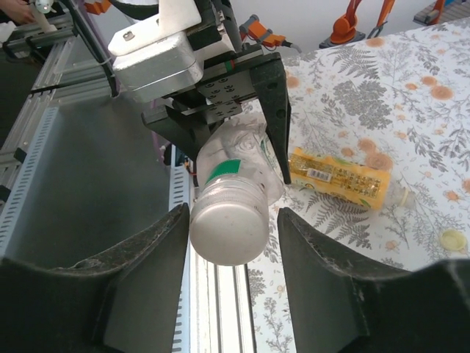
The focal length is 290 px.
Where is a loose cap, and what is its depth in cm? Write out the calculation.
Pixel: (452, 238)
Endpoints: (453, 229), (453, 251)
Apparent size = 251 − 229 = 22 px
Real size ≈ 3.2 cm
Distance = focal length × real size / apparent size = 290 × 3.2 / 22 = 42.2 cm
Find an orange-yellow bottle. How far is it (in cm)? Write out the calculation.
Pixel: (340, 176)
Endpoints: (347, 199), (357, 164)
Apparent size = √((357 − 347)² + (199 − 164)²) = 36 px
Real size ≈ 5.7 cm
Distance = focal length × real size / apparent size = 290 × 5.7 / 36 = 45.9 cm
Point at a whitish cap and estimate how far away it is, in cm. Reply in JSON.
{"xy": [227, 234], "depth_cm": 13.8}
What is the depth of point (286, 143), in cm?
24.2
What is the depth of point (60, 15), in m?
1.081
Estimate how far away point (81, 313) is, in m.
0.052
